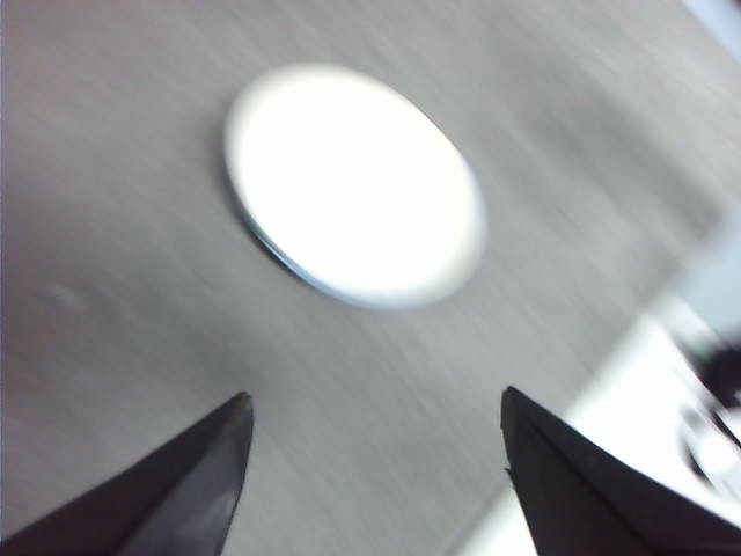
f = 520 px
Question: Is the pointing axis of your fingers within 0.5 inches of the white plate at pixel (353,187)? Answer yes or no.
Answer: No.

Question: How far should the end effector advance along its axis to be level with the white plate at pixel (353,187)? I need it in inches.
Answer: 13.1

